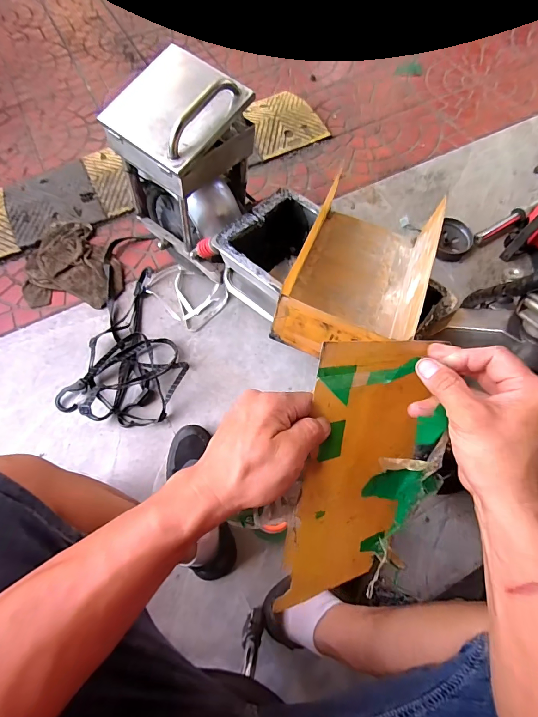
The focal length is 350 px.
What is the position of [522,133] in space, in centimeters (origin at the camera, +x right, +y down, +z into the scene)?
(79.9, -71.0, 111.2)

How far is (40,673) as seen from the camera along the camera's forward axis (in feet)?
0.74

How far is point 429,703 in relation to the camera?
1.098 feet

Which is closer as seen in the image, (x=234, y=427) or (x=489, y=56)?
(x=234, y=427)

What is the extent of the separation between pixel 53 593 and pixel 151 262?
82.6cm

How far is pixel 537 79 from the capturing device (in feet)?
4.13

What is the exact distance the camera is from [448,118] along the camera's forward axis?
117.4 cm

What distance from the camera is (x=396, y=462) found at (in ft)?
1.21

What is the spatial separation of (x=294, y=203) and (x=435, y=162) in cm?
65.6

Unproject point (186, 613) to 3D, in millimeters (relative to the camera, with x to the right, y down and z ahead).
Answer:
(-154, 476, 658)

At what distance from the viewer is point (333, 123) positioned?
3.858 ft

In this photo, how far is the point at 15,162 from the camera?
1167 millimetres

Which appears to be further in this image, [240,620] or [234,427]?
[240,620]

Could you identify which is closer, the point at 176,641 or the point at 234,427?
the point at 234,427

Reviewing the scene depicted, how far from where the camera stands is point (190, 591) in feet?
2.21

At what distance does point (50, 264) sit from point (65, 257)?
4.5 cm

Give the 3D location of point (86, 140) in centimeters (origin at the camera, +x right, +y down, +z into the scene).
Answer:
(-63.4, -75.7, 122.4)

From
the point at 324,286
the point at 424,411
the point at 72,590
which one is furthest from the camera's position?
the point at 324,286

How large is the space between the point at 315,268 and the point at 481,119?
3.416 ft

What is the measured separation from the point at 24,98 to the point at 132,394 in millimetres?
1374

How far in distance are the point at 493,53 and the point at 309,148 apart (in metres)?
0.89

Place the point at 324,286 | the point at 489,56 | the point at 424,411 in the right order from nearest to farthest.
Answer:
the point at 424,411 < the point at 324,286 < the point at 489,56

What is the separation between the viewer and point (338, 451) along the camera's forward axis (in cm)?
36.2
